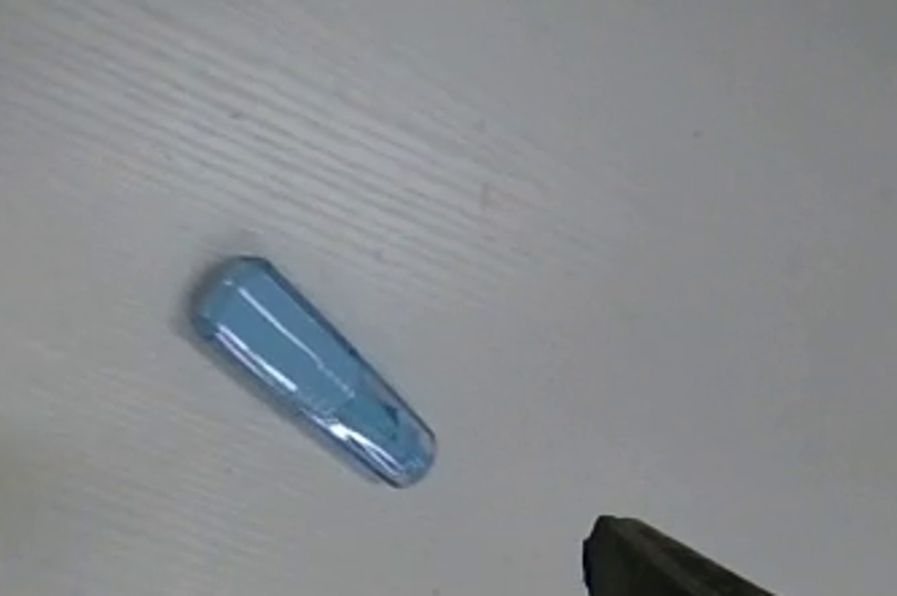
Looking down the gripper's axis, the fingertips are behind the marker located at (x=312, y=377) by 4 inches.
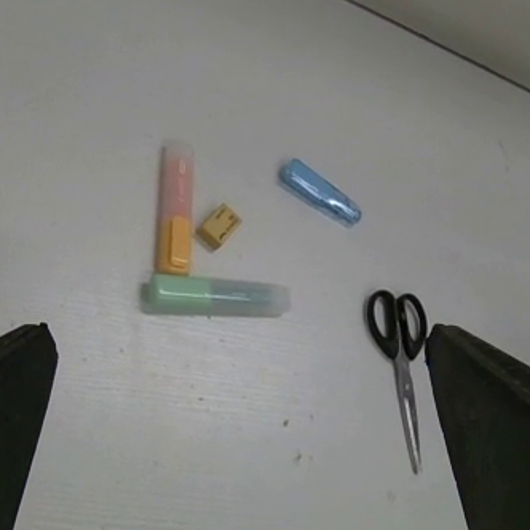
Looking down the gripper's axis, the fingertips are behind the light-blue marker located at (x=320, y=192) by 13 inches.
